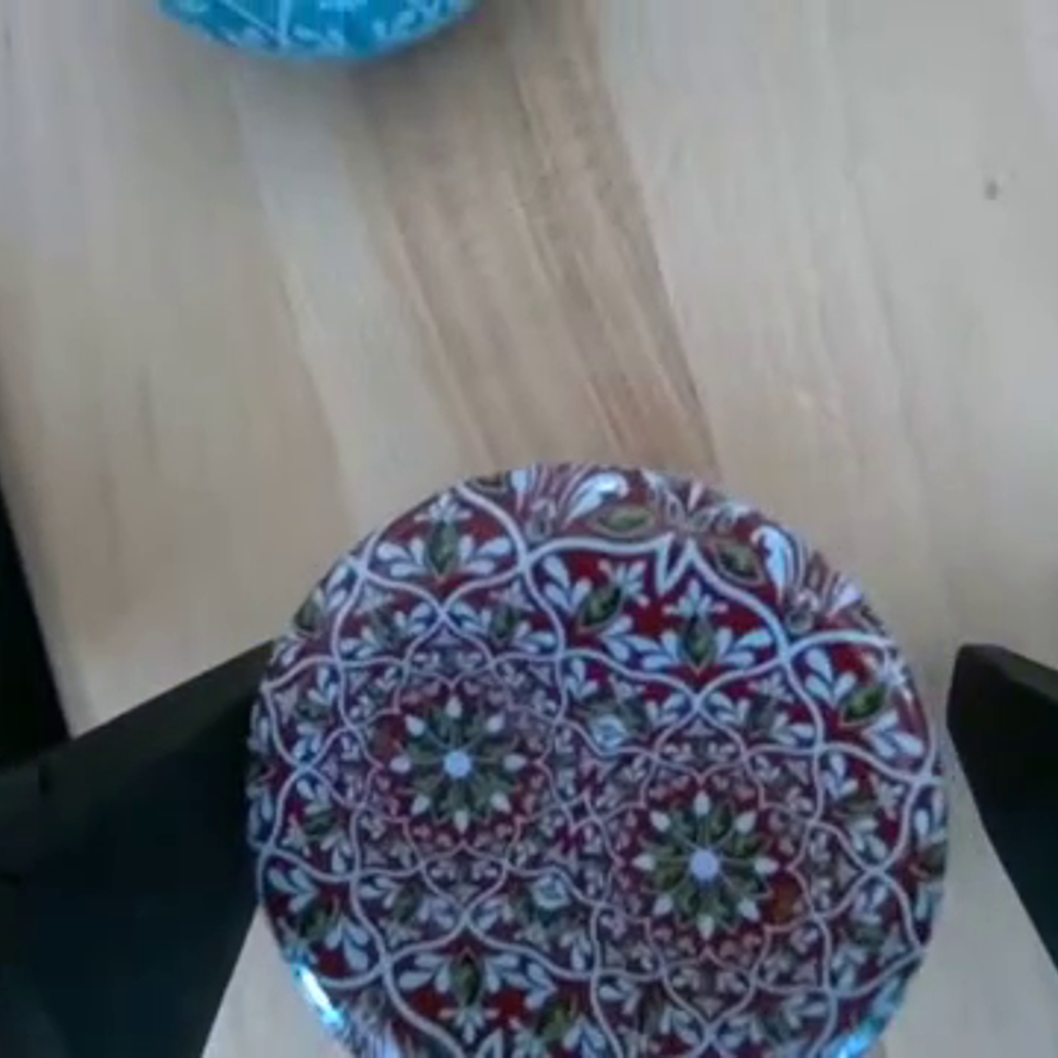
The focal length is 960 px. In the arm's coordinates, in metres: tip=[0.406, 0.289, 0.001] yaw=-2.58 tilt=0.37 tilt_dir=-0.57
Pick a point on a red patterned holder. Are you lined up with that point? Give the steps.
Red patterned holder: at (601, 768)
Spot straight below the gripper: (643, 689)
Offset right in the image ≈ -0.002 m
Offset up in the image ≈ -0.001 m
Image right, in the arm's axes = (cos(yaw), sin(yaw)) = (cos(-2.58), sin(-2.58)) = (-0.846, -0.533)
Image up, in the arm's axes = (-sin(yaw), cos(yaw)) = (0.533, -0.846)
Move = offset right * image right + offset up * image up = -0.002 * (-0.846, -0.533) + (-0.001) * (0.533, -0.846) = (0.001, 0.002) m
New position = tip + move = (0.406, 0.289) + (0.001, 0.002) = (0.407, 0.291) m
Length of the move = sqrt(0.001^2 + 0.002^2) = 0.002 m
Lined up (within 0.02 m)? 0.002 < 0.02, so yes
